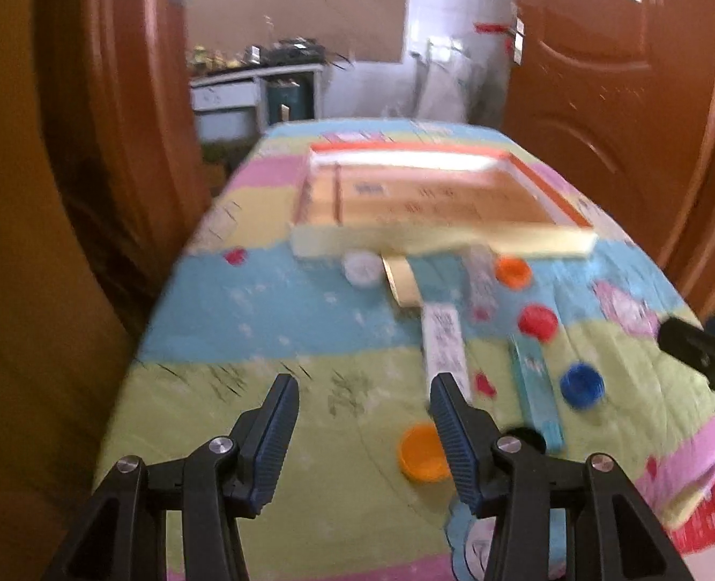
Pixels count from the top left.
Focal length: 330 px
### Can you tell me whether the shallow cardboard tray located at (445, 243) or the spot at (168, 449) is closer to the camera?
The spot at (168, 449) is closest.

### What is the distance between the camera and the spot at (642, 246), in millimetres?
Looks like 512 millimetres.

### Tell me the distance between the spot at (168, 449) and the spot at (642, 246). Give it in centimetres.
approx 83.5 centimetres

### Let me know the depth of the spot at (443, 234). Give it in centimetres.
I'd estimate 26.1 centimetres.

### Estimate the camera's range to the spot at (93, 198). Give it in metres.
I'd estimate 0.182 metres.

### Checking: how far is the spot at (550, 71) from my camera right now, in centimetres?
Somewhere near 69.8 centimetres.

